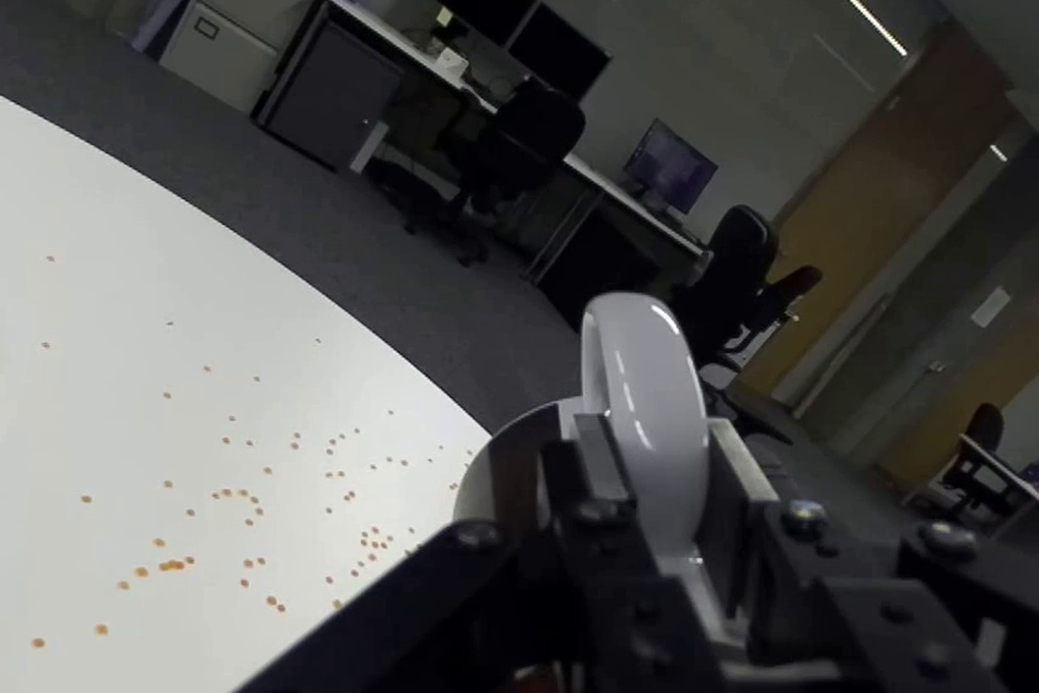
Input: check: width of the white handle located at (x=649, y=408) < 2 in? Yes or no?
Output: yes
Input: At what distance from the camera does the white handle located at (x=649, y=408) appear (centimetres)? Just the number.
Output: 16
